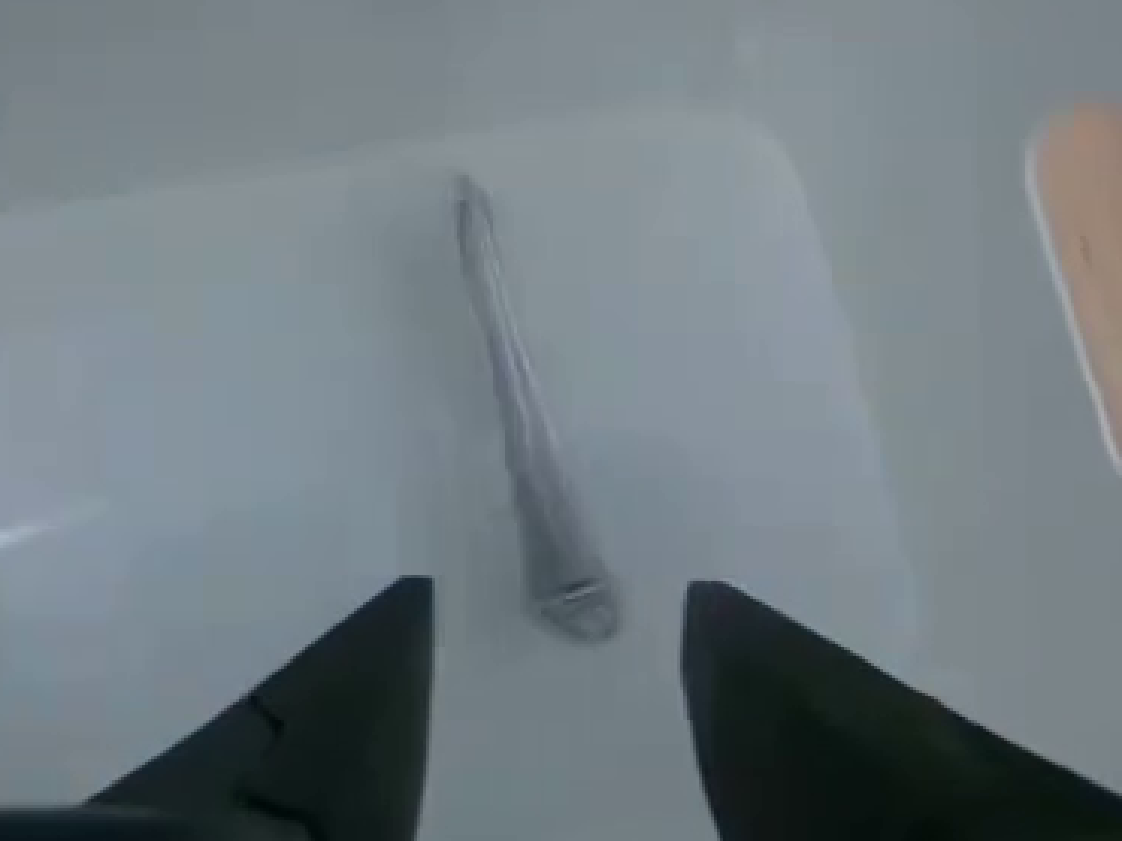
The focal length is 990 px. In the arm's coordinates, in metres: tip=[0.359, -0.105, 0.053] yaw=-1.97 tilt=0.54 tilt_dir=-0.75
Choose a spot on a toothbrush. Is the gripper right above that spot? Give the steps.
Toothbrush: at (570, 588)
Going straight down, the gripper lands at: (478, 608)
Offset right in the picture: about 0.016 m
Offset up in the picture: about 0.003 m
Picture right, in the arm's axes = (cos(yaw), sin(yaw)) = (cos(-1.97), sin(-1.97)) = (-0.389, -0.921)
Picture up, in the arm's axes = (-sin(yaw), cos(yaw)) = (0.921, -0.389)
Move = offset right * picture right + offset up * picture up = 0.016 * (-0.389, -0.921) + 0.003 * (0.921, -0.389) = (-0.003, -0.016) m
Target = tip + move = (0.359, -0.105) + (-0.003, -0.016) = (0.356, -0.121) m
Length of the move = sqrt((-0.003)^2 + (-0.016)^2) = 0.016 m
Lined up (within 0.02 m)? 0.016 < 0.02, so yes
